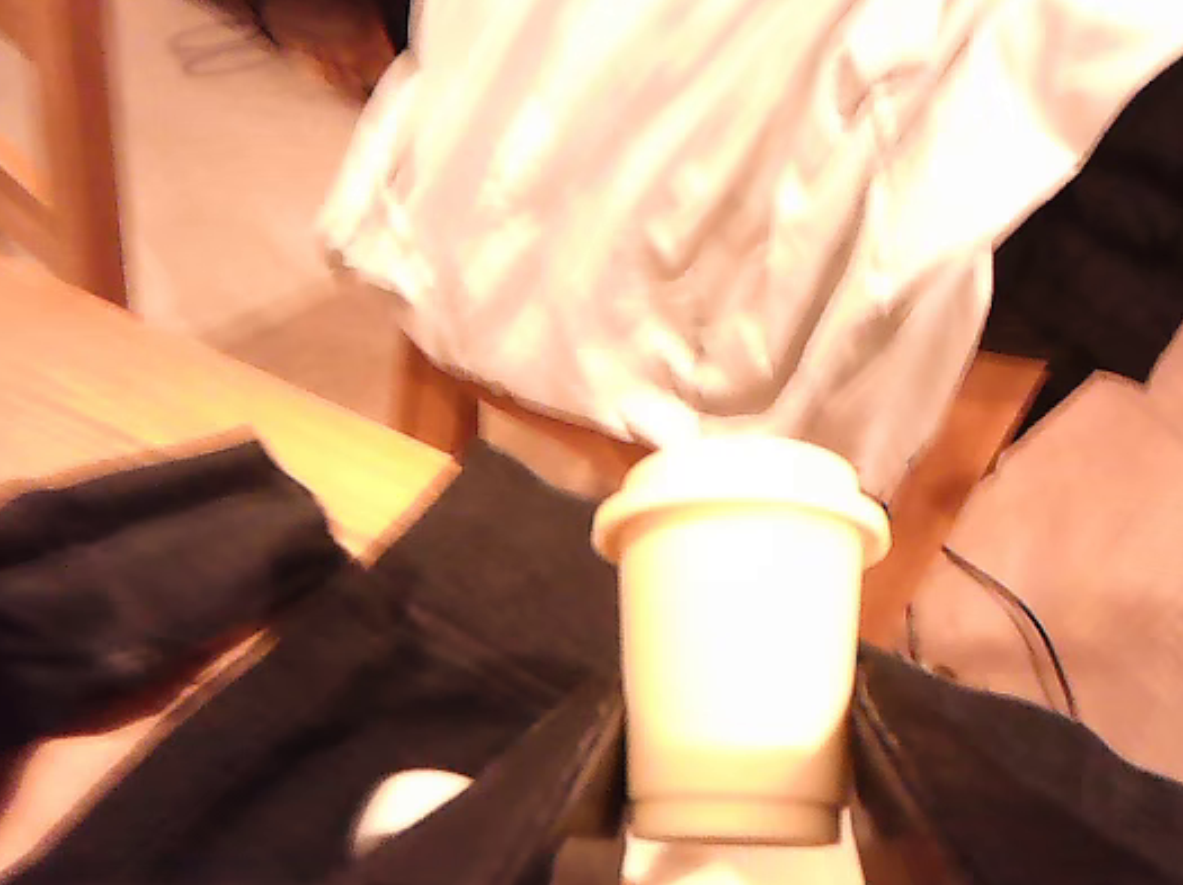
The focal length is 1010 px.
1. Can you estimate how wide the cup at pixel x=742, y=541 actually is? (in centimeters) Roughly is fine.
3 cm
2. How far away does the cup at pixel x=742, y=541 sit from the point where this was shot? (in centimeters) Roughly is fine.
12 cm
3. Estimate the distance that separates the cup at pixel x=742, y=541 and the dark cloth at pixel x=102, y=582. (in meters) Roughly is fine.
0.23 m
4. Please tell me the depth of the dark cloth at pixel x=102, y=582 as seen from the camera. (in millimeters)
277 mm
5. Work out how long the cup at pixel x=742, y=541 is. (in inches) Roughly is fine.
2 in
